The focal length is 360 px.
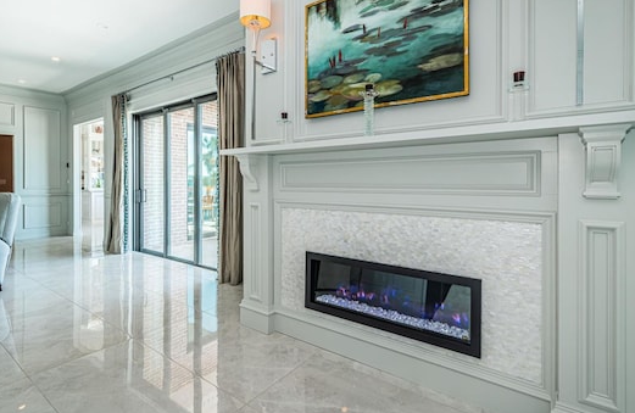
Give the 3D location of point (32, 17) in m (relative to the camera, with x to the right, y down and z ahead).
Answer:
(-3.08, -2.04, 3.68)

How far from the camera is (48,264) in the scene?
4709 millimetres

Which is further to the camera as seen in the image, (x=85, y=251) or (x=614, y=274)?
(x=85, y=251)

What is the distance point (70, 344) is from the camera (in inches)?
95.7

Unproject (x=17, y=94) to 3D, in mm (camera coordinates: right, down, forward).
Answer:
(-5674, -2121, 6499)

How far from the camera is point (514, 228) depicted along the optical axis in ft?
5.68

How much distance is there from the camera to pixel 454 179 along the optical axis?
74.4 inches

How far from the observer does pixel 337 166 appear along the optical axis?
231 centimetres

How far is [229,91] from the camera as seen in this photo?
12.7ft

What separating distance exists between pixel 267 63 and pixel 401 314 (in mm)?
1907

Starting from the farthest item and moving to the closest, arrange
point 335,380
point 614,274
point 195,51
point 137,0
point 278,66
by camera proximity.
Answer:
point 195,51 → point 137,0 → point 278,66 → point 335,380 → point 614,274

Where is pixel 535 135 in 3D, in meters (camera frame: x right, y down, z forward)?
(0.97, -0.32, 1.63)

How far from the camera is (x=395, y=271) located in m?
2.06

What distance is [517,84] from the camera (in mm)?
1629

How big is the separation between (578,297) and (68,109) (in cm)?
857

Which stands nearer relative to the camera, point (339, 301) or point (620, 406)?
point (620, 406)

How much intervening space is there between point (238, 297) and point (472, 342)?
2.28 metres

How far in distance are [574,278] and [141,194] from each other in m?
5.61

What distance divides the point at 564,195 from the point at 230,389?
1864mm

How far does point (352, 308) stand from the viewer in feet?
7.45

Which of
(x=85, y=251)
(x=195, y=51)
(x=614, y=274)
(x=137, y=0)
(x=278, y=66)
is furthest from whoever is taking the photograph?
(x=85, y=251)

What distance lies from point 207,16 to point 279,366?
3526mm
